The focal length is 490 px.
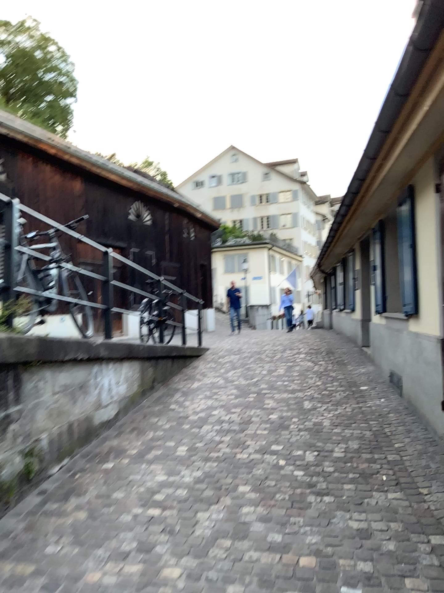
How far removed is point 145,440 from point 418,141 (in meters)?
3.35

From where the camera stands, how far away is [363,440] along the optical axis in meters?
4.20

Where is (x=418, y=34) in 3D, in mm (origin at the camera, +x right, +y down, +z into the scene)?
(1059, -1366, 2641)

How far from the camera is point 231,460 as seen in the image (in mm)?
3820

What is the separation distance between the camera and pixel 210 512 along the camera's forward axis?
3016 millimetres

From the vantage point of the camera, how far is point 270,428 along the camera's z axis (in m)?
4.61

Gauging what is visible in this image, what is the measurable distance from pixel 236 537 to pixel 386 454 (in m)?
1.66

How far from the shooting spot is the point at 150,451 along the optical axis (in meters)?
4.09

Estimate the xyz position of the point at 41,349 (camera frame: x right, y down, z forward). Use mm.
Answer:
(-1297, 431, 3562)

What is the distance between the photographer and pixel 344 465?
12.0ft

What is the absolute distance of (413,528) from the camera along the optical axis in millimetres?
2775

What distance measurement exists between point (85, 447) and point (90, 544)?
1648mm

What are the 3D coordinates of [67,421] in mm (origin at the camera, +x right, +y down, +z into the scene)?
(-1249, 1066, 3998)

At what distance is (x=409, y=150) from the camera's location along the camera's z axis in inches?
157

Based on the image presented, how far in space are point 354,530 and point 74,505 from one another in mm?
1720

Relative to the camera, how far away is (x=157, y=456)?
3.97 metres
